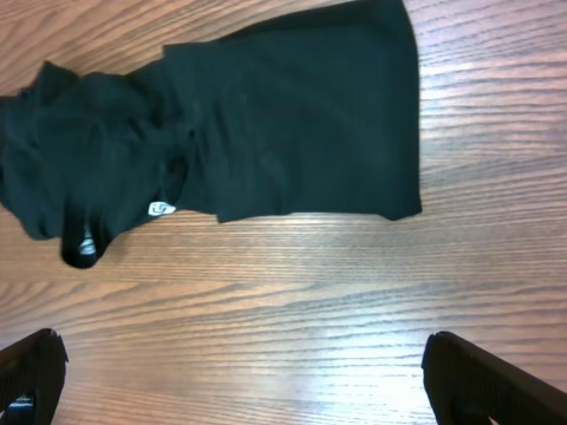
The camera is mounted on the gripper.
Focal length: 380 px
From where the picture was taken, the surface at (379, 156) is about 0.28 meters away.
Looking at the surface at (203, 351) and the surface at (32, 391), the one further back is the surface at (203, 351).
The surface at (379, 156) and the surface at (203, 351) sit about 0.25 meters from each other.
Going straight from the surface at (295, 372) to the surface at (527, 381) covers 0.30 meters.
